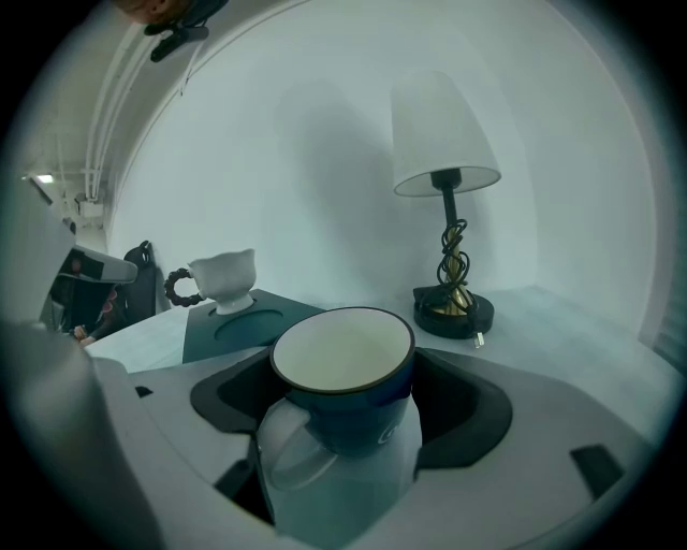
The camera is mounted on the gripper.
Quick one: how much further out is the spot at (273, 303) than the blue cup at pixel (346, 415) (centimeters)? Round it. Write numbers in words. Fifteen centimetres
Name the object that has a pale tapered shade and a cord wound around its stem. a table lamp
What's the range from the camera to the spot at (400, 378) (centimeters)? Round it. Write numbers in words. Eight centimetres
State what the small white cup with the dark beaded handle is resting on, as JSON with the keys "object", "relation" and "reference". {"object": "small white cup", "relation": "on", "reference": "dark flat platform"}
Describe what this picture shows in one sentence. A gripper holds a dark blue mug with a pale interior above a white table, with a small white cup and a table lamp behind it.
